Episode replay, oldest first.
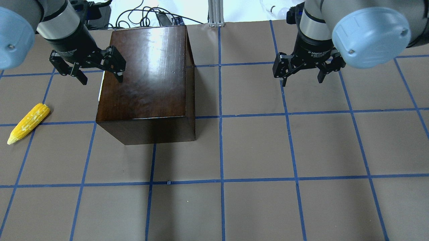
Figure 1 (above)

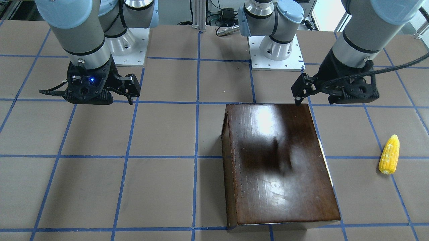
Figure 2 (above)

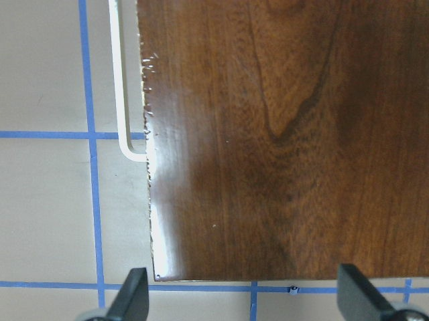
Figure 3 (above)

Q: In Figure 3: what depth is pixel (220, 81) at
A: Its depth is about 8.8 in.
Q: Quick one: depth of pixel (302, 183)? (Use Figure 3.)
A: About 9.4 in from the camera.
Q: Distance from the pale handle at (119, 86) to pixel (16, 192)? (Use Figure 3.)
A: Somewhere around 11.6 in.
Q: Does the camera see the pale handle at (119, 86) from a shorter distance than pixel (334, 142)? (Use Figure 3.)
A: no
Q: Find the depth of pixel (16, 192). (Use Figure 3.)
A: 18.0 in or so.
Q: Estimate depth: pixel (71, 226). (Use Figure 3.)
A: Looks like 18.3 in.
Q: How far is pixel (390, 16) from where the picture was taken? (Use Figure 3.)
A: Around 8.5 in.
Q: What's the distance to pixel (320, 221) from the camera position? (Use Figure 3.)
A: Roughly 9.6 in.
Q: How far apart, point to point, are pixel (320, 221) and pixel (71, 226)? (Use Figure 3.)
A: About 14.8 in apart.
